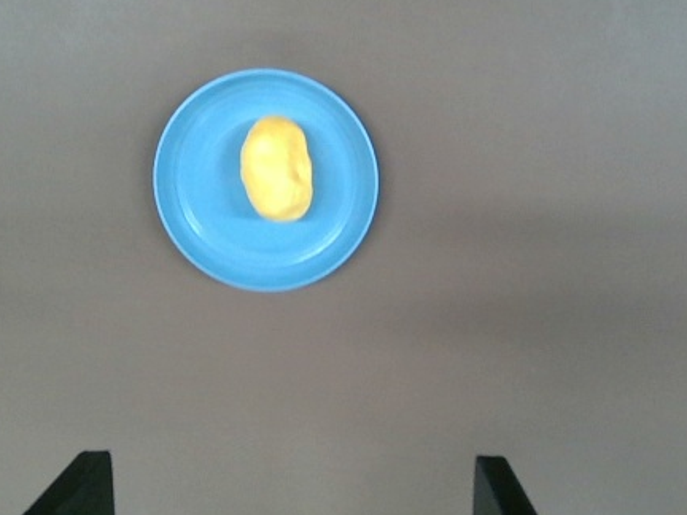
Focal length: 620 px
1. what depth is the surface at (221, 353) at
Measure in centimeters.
61.1 centimeters
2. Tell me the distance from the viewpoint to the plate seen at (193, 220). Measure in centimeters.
56.3 centimeters
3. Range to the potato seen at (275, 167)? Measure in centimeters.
50.3 centimeters
